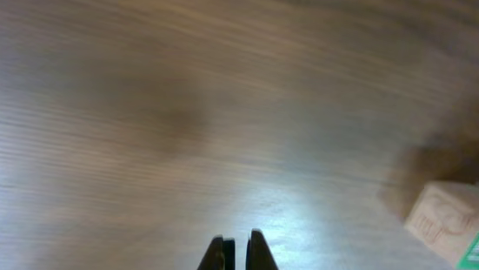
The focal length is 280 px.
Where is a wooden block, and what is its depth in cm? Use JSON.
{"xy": [456, 219], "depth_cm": 13.0}
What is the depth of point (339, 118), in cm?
12.3
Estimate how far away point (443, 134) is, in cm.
13.6
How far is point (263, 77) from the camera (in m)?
0.11
